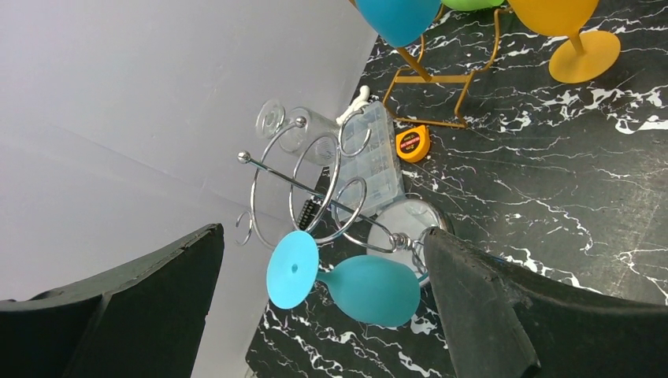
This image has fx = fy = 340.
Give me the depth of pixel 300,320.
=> 25.3 in.
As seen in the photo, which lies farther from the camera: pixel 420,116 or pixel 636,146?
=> Pixel 420,116.
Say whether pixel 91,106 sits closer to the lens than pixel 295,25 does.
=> Yes.
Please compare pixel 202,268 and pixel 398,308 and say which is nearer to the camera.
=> Pixel 202,268.
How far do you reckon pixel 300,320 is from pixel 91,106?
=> 19.5 in.
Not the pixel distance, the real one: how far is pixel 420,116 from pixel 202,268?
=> 21.5 in.
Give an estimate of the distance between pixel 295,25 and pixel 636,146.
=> 22.4 in.
